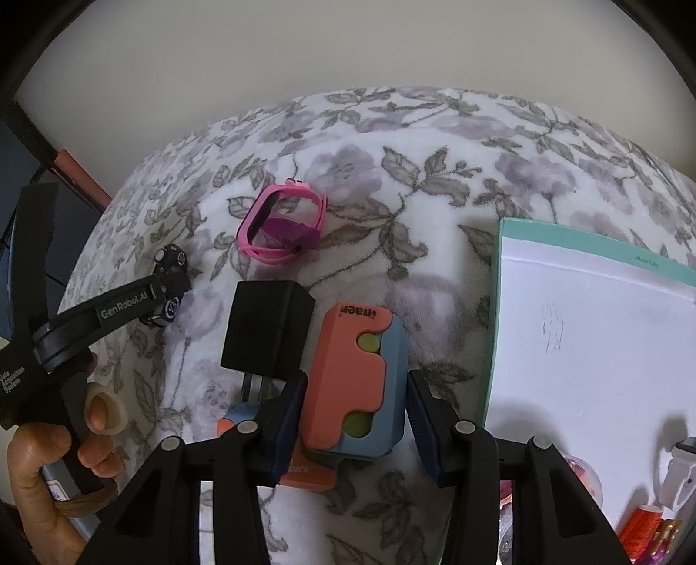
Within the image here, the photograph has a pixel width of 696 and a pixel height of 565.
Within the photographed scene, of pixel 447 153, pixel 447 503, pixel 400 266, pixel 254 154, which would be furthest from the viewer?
pixel 254 154

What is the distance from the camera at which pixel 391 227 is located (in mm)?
167

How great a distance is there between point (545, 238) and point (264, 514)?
0.23 meters

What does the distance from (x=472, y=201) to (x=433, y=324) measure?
0.09 meters

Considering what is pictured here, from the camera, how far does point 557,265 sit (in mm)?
123

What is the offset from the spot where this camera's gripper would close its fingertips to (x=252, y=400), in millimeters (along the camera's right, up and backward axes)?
(-62, -20, -18)

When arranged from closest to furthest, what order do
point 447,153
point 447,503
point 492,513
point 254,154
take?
point 492,513 < point 447,503 < point 447,153 < point 254,154

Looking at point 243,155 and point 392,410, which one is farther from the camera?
point 243,155

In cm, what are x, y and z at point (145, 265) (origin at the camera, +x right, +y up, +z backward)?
(-24.5, 4.8, -24.4)

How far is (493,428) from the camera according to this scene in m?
0.11

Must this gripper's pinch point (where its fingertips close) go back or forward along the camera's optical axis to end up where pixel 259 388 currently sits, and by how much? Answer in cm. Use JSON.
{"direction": "forward", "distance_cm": 1.9}

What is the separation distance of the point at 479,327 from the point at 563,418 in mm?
70

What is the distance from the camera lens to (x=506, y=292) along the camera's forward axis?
12.8cm

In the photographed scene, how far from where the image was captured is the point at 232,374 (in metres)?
0.16

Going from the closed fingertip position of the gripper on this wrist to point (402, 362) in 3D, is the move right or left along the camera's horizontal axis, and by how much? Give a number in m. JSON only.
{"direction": "right", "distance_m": 0.021}

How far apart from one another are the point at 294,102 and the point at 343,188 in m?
0.24

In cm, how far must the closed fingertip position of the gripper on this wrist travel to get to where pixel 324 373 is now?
2.7

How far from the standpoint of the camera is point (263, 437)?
0.07 metres

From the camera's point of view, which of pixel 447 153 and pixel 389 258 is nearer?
pixel 389 258

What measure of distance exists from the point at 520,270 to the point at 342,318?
0.10 meters

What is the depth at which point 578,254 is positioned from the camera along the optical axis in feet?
0.37

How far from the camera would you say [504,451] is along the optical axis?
6.5cm

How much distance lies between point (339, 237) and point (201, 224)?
0.16m

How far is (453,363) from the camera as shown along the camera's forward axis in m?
0.13

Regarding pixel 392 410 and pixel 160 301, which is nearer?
pixel 392 410

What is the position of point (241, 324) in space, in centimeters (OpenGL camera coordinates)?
(-6.0, -1.0, -13.6)

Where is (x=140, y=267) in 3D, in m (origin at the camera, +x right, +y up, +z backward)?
(-0.258, 0.048, -0.248)
